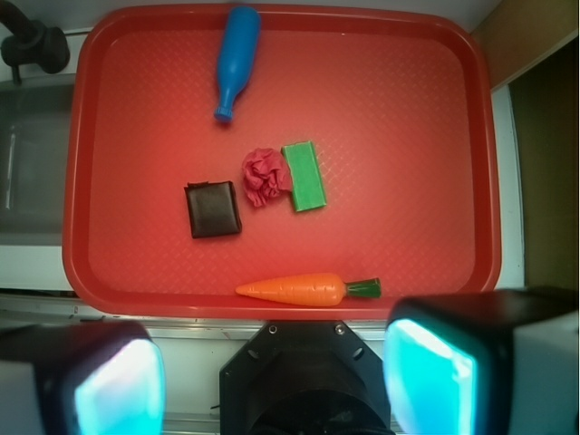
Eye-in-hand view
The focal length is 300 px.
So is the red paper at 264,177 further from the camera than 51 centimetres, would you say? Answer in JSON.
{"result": false}
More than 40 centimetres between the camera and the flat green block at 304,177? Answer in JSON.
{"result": false}
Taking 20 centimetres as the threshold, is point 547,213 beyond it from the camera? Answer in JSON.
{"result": true}
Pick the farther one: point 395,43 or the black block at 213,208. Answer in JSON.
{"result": "point 395,43"}
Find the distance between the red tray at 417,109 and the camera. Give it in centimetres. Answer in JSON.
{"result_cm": 29.2}
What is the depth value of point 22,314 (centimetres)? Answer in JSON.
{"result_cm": 26.7}
